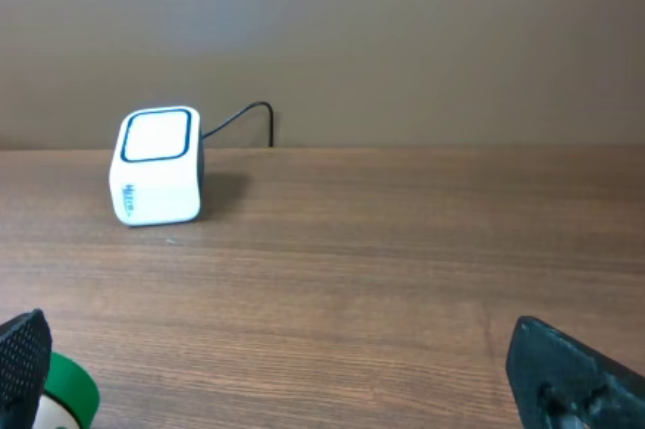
how far is the white rounded-square barcode scanner @ <157, 165> away from the gripper tips
Use mm. No need to be exact. Reply in plain English.

It's 407 mm.

